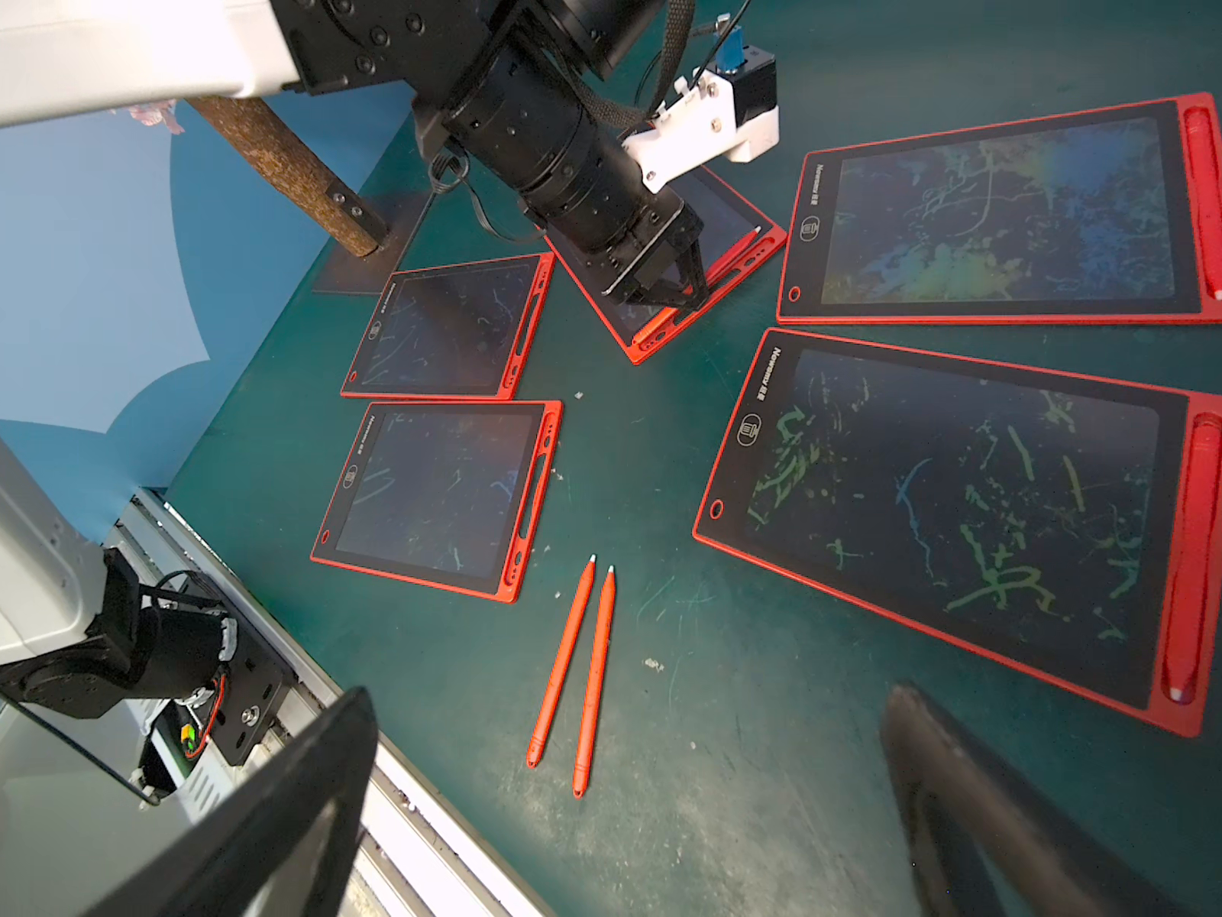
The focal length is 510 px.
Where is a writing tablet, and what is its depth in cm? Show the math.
Pixel: (995, 501)
Edge pixels: (945, 640), (987, 362)
Size in the image = sqrt((987 - 945)^2 + (640 - 362)^2) = 281 px
Actual size: about 14.4 cm
Depth = focal length * actual size / size in the image = 510 * 14.4 / 281 = 26.1 cm
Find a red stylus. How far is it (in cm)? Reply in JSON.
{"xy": [1199, 122], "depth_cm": 29.4}
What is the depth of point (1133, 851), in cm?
20.0
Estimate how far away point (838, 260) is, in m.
0.356
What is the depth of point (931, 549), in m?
0.266
